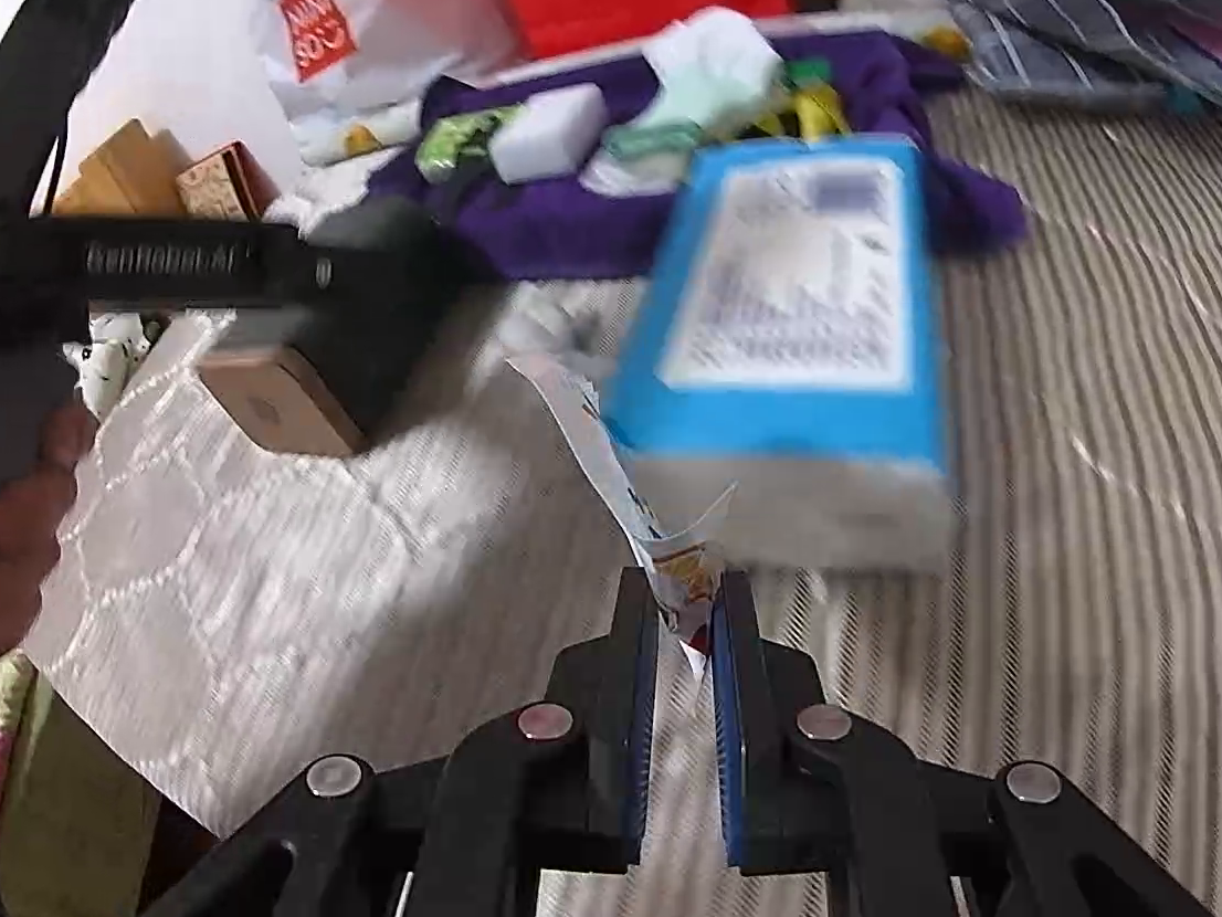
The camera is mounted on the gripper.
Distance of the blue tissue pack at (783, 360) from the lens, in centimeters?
Approx. 17.3 centimeters
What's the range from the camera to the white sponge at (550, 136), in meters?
Approx. 0.373 meters
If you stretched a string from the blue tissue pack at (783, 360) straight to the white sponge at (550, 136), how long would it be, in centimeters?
Approx. 27.2 centimeters
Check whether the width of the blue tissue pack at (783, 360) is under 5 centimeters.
No
